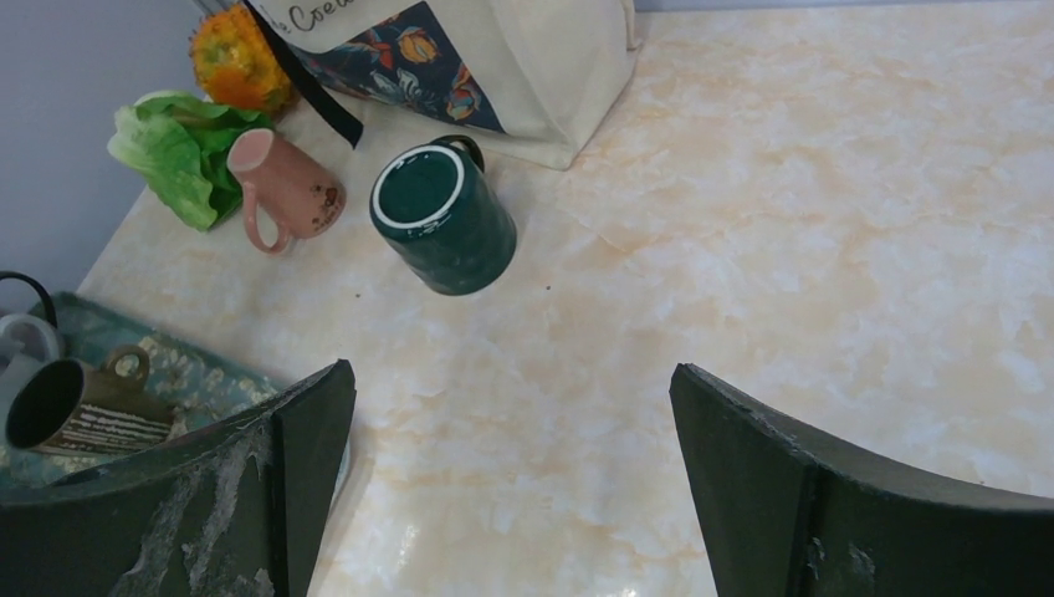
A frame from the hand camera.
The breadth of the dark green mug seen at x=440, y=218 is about 8 centimetres.
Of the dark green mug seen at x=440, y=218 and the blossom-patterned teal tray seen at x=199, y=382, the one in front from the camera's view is the dark green mug.
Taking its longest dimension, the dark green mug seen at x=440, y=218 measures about 11 centimetres.
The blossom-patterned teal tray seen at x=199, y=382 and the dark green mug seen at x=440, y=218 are 28 centimetres apart.
